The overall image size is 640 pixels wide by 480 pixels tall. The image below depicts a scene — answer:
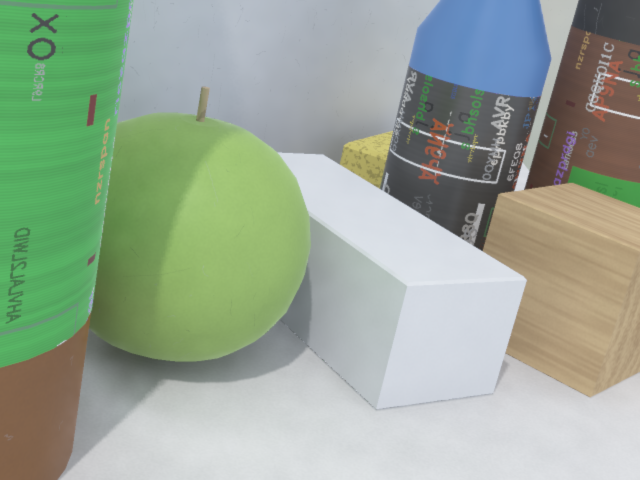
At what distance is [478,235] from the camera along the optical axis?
38.5 centimetres

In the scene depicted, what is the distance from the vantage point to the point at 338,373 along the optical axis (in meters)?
0.308

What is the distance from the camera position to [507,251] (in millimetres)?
347

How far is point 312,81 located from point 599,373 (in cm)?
19.5

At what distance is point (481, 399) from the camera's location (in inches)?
12.35

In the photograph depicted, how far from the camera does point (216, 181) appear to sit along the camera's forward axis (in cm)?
26.1

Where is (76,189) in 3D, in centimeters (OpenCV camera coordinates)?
(-5.0, -1.0, 19.5)

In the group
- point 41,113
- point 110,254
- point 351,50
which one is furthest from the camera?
point 351,50

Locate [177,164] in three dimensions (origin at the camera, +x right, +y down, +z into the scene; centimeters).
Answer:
(-3.9, -2.1, 26.0)

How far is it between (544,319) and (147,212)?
0.157 meters

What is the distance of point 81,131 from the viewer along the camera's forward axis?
0.190 m

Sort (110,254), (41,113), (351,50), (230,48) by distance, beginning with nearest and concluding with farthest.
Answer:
(41,113), (110,254), (230,48), (351,50)

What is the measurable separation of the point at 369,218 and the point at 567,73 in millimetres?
122

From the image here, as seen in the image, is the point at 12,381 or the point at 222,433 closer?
the point at 12,381

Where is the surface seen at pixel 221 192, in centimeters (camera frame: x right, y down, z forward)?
(-2.7, -1.3, 26.0)

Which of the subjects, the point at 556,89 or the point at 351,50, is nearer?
the point at 556,89

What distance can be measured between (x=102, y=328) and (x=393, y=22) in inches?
11.00

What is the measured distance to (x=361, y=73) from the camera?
482 mm

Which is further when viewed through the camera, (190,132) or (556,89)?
(556,89)

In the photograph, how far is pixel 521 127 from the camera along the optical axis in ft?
1.229

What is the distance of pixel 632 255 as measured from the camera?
31.5 centimetres

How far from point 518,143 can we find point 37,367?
23.3 cm

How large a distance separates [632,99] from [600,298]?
0.094 metres
